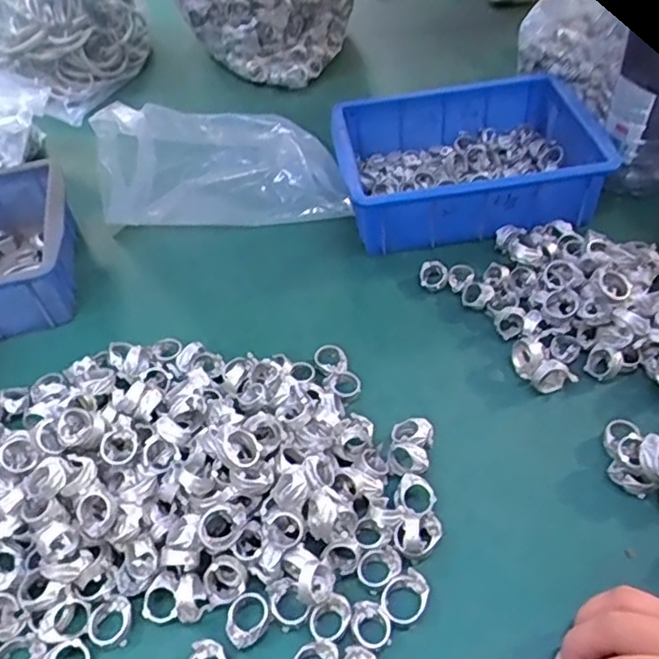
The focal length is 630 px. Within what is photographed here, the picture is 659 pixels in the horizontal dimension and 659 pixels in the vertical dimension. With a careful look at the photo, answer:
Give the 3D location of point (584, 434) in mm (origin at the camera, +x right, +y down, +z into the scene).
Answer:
(190, 78, 467)

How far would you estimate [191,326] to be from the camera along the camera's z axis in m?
0.577

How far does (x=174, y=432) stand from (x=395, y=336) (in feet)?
0.669

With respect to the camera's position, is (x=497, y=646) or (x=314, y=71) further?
(x=314, y=71)

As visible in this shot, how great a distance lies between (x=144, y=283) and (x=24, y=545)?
0.279 m

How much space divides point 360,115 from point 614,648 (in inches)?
20.83

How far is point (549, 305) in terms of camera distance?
1.699 ft

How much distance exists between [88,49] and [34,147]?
0.183 m

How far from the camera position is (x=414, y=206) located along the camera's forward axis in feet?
1.836

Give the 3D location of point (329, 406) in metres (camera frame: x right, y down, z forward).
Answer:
(0.000, 0.058, 0.471)

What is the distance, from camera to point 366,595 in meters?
0.396

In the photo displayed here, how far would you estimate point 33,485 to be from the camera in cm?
40.7

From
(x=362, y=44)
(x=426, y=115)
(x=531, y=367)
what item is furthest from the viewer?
(x=362, y=44)

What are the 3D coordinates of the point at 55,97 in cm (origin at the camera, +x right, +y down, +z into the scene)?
(-35.4, -29.9, 80.9)

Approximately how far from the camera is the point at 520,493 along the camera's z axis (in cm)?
43.6

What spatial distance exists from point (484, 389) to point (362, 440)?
0.372 ft

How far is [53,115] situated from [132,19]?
0.645 feet

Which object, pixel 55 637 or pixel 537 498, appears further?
pixel 537 498

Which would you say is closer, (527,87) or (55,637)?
(55,637)

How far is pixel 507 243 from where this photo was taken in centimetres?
58.2

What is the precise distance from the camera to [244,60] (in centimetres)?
81.6

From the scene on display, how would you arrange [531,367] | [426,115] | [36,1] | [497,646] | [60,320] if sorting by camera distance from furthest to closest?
[36,1]
[426,115]
[60,320]
[531,367]
[497,646]

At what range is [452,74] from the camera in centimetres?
84.1
